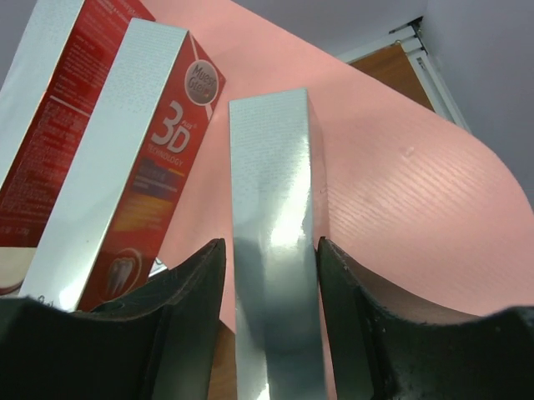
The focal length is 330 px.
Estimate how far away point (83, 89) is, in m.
0.219
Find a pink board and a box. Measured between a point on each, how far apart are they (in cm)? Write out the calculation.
Pink board: at (393, 167), depth ≈ 19.5 cm
Box: at (271, 217), depth ≈ 14.6 cm
Difference across the image ≈ 7.7 cm
Depth difference = 19.5 - 14.6 = 4.9 cm
Straight-line distance = √(difference across the image² + depth difference²) = √(7.7² + 4.9²) = 9.1 cm
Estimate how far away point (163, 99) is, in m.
0.179
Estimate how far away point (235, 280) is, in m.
0.147
